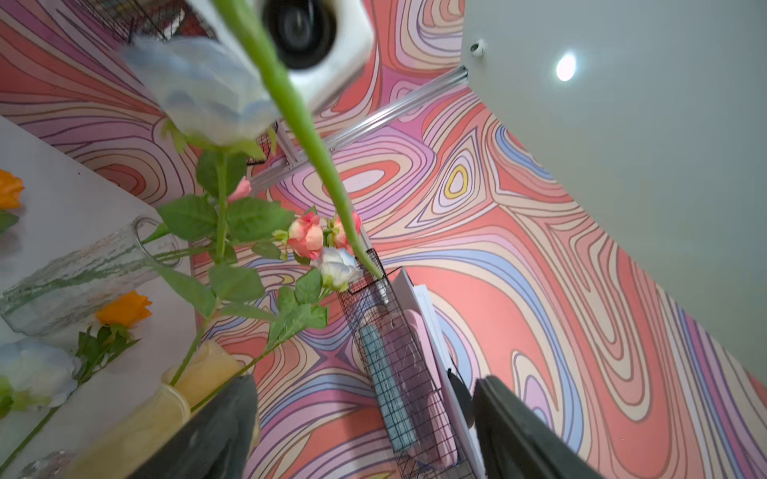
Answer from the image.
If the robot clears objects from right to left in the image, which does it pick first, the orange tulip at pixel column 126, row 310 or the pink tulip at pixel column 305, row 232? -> the pink tulip
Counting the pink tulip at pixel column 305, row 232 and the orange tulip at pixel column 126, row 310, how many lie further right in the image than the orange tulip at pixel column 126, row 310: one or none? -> one
